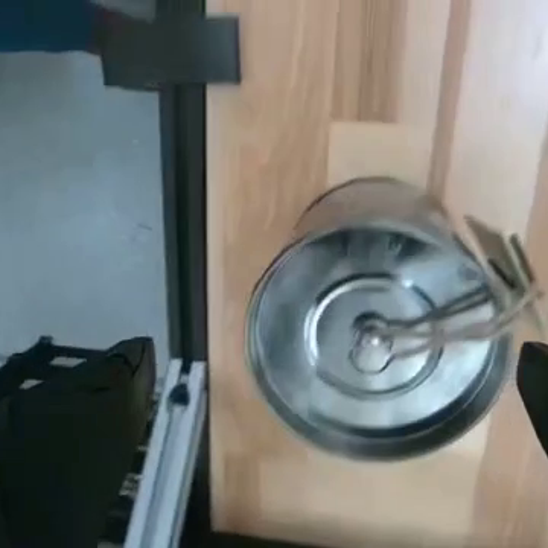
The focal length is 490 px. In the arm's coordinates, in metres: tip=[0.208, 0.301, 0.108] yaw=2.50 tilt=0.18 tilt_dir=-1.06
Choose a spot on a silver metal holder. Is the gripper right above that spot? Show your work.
Silver metal holder: at (376, 337)
Spot straight below the gripper: (348, 313)
Offset right in the image ≈ 0.008 m
Offset up in the image ≈ -0.005 m
Image right, in the arm's axes = (cos(yaw), sin(yaw)) = (cos(2.50), sin(2.50)) = (-0.801, 0.598)
Image up, in the arm's axes = (-sin(yaw), cos(yaw)) = (-0.598, -0.801)
Move = offset right * image right + offset up * image up = 0.008 * (-0.801, 0.598) + (-0.005) * (-0.598, -0.801) = (-0.003, 0.009) m
Goal = tip + move = (0.208, 0.301) + (-0.003, 0.009) = (0.205, 0.310) m
Length of the move = sqrt((-0.003)^2 + 0.009^2) = 0.009 m
Lined up (within 0.02 m)? 0.009 < 0.02, so yes
